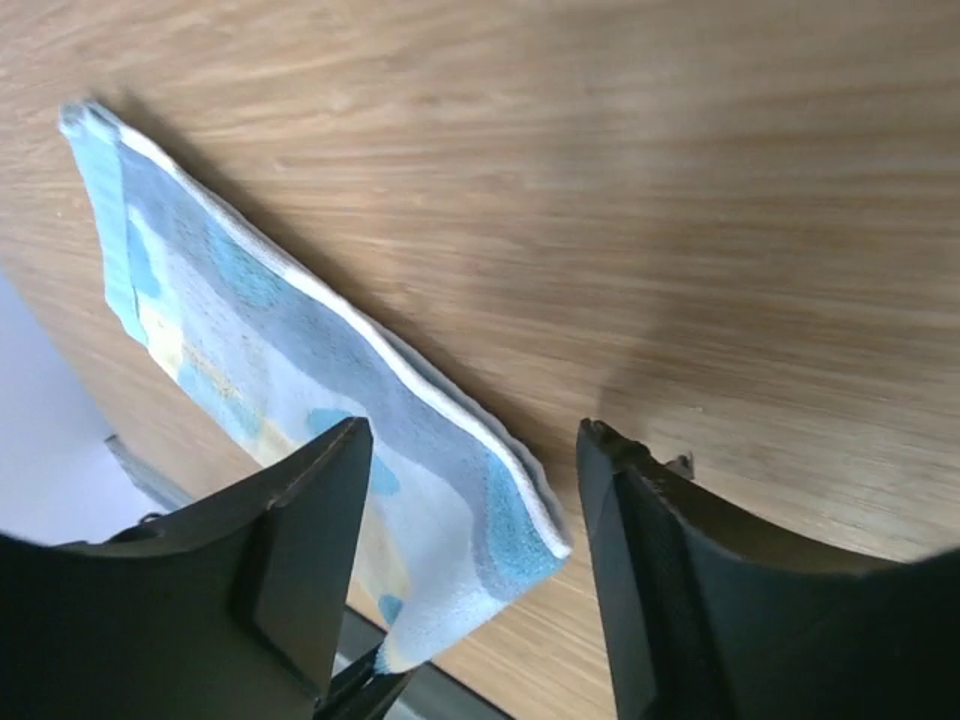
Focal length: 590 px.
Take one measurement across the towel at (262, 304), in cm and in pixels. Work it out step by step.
Actual size ≈ 21.2 cm
Edge pixels: (132, 129), (494, 614)
Apparent size = √((494 − 132)² + (614 − 129)²) = 605 px
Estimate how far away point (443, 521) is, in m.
0.204
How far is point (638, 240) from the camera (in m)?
0.121
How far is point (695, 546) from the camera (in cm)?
7.3
